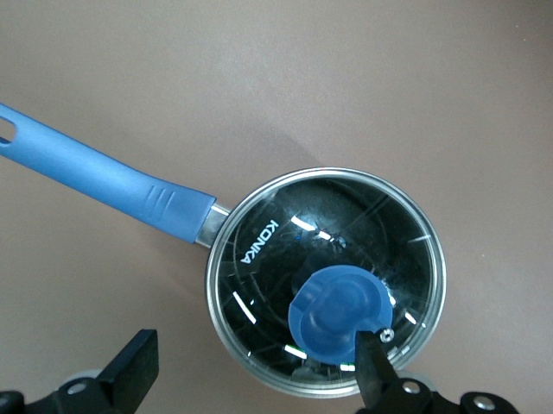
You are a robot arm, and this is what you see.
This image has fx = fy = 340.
1. What distance is the blue knob @ 340,312 from the camera at? Roughly is fine. Don't use digits.
twenty centimetres
2. What distance is point 149,116 from the camera at? Roughly is fine. Don't use digits.
thirty centimetres
3. What distance is point 372,359 from the camera at? Roughly is fine. Don't use digits.
twelve centimetres
4. What distance is point 59,111 from the camera at? Roughly is fine. Don't use digits.
thirty centimetres
5. What distance is point 327,103 from the camera at? Roughly is fine. Don't use digits.
thirty-one centimetres
